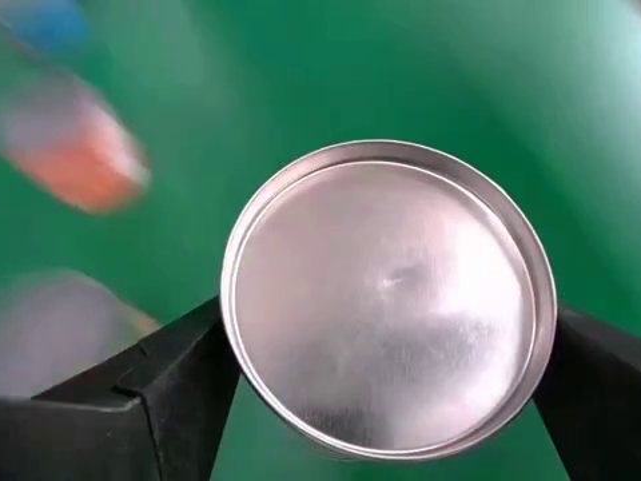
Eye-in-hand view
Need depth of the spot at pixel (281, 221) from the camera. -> approximately 0.094 metres
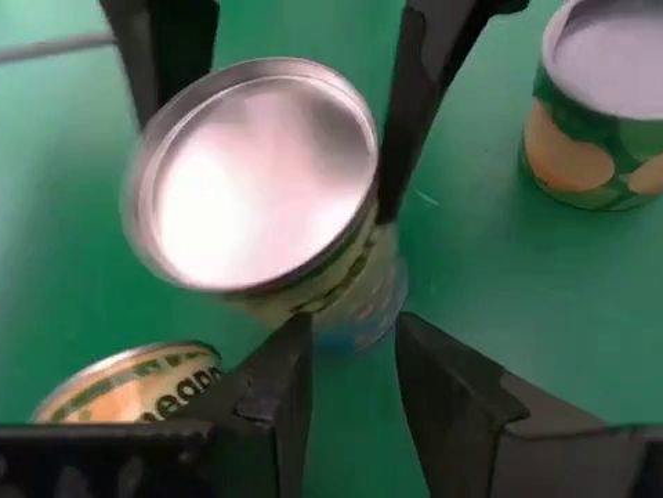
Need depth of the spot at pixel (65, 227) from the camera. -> approximately 0.252 metres
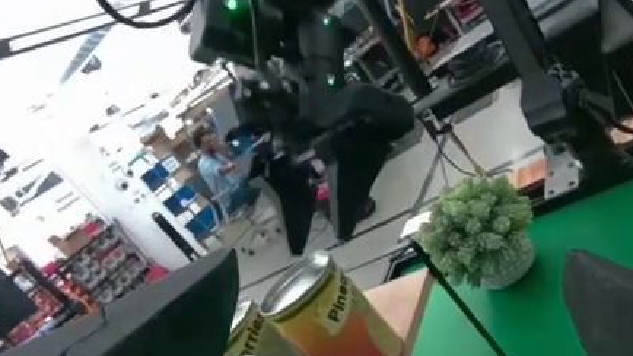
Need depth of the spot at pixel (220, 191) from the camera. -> approximately 5.672 metres
